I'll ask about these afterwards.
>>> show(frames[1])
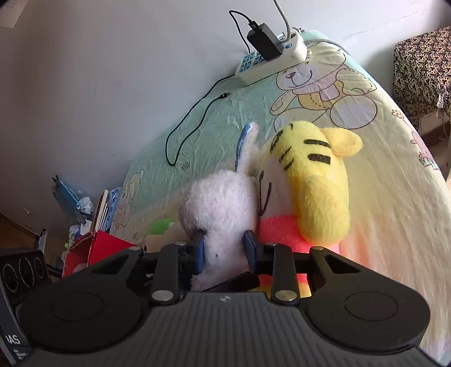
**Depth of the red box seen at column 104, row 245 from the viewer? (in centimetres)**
About 27.0 cm

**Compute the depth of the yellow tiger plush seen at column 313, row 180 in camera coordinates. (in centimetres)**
About 12.4 cm

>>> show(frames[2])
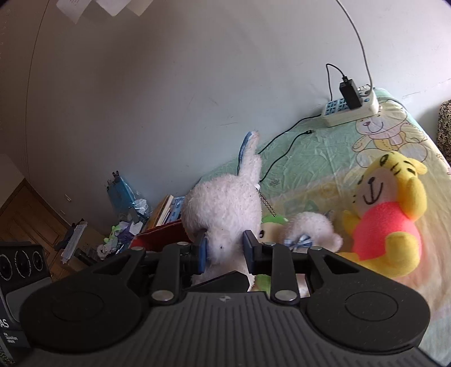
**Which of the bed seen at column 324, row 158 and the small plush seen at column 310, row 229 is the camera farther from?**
The bed

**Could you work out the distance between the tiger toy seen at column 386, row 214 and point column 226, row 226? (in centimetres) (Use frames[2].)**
About 19.3 cm

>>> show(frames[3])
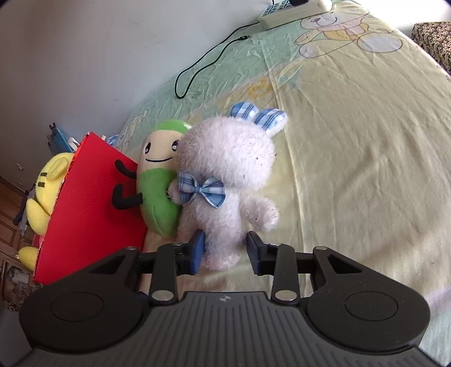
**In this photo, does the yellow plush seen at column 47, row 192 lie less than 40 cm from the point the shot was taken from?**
Yes

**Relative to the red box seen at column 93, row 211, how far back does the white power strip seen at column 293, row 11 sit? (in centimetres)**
About 9.4 cm

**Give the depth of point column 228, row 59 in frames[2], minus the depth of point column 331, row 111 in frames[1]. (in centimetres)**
31.6 cm

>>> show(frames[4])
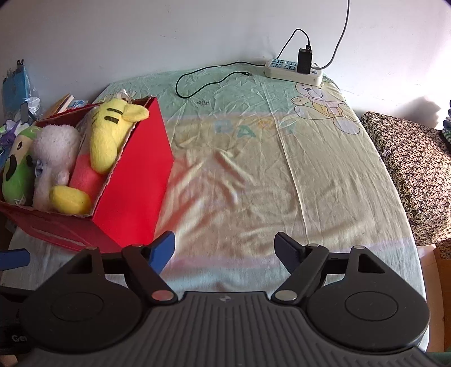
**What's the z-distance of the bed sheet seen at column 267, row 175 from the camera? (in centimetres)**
About 33.1 cm

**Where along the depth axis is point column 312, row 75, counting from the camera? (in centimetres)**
About 49.4 cm

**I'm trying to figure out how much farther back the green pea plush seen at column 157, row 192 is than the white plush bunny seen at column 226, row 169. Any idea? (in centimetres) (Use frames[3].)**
About 5.1 cm

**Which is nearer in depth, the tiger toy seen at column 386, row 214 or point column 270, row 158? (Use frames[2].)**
The tiger toy seen at column 386, row 214

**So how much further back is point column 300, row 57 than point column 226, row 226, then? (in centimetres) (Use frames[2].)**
About 37.2 cm

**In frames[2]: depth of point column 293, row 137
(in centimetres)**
About 61.4 cm

